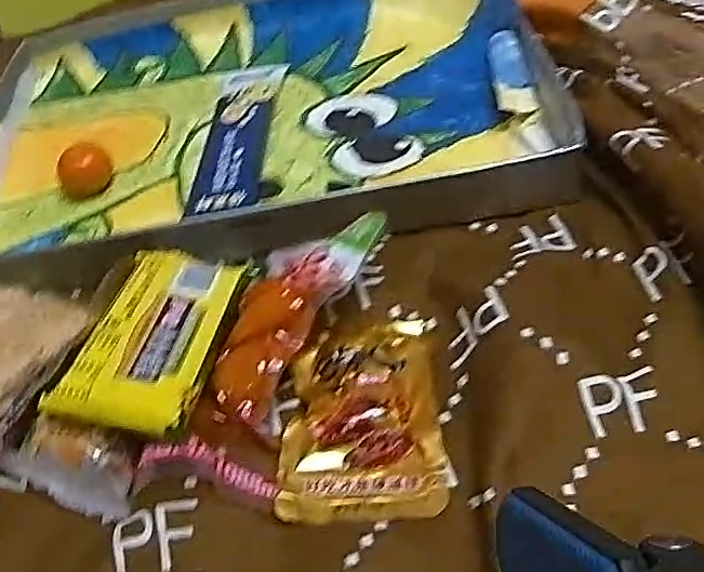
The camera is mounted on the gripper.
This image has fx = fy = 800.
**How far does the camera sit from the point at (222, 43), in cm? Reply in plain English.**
57.7 cm, roughly.

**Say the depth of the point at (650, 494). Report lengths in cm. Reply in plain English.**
Somewhere near 27.5 cm.

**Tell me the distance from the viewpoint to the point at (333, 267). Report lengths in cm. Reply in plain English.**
About 33.6 cm.

